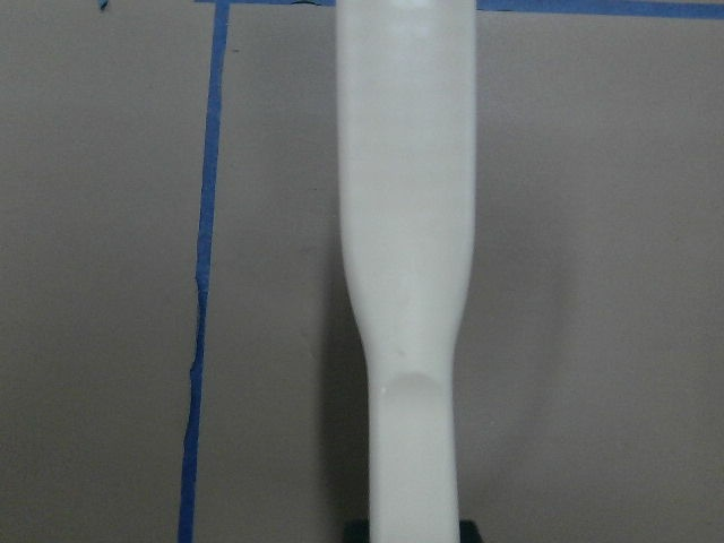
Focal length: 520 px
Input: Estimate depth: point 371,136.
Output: The depth is 0.150 meters.
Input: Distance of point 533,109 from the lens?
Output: Approximately 0.350 meters.
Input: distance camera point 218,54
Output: Estimated at 0.362 meters.
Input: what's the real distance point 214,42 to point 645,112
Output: approx 0.295 meters
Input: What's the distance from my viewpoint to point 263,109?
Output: It's about 0.360 meters away.
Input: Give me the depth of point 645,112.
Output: Looks like 0.346 meters.
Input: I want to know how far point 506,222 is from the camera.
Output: Its depth is about 0.350 meters.
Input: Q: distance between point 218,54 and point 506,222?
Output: About 0.228 meters apart.
